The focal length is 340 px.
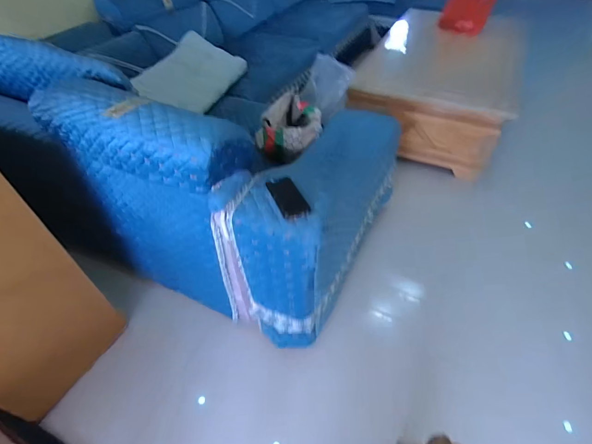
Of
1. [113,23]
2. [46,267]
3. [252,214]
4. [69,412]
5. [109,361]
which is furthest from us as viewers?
[113,23]

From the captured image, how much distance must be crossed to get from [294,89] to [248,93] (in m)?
0.673

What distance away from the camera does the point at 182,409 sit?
130.3 centimetres

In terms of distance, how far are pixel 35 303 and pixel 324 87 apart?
141.9cm

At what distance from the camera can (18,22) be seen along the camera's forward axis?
1.581 meters

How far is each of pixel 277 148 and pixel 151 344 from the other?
976 mm

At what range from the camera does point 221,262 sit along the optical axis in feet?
3.660

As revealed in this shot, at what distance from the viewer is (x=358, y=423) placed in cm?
133.2

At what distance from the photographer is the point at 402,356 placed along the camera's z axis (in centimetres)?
147.2

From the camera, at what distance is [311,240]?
2.921ft

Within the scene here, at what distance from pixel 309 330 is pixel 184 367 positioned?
59.7 centimetres

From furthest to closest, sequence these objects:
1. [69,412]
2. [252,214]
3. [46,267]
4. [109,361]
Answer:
[109,361] → [69,412] → [46,267] → [252,214]

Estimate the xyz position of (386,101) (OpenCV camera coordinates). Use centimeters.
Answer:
(52.3, -69.3, 198.2)

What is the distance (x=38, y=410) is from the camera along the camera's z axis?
1.176 metres

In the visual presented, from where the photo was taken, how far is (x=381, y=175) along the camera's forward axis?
59.55 inches

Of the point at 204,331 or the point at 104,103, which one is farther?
the point at 204,331

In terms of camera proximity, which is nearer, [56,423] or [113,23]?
[56,423]

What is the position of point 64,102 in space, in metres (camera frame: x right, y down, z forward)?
(-0.661, -0.341, 0.984)

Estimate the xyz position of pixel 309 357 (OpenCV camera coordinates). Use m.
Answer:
(0.058, 0.592, 1.510)

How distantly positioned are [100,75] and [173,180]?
0.540 meters

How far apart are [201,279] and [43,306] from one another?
1.676 feet

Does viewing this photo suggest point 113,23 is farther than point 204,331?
Yes

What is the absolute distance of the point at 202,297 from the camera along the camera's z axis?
1418 mm
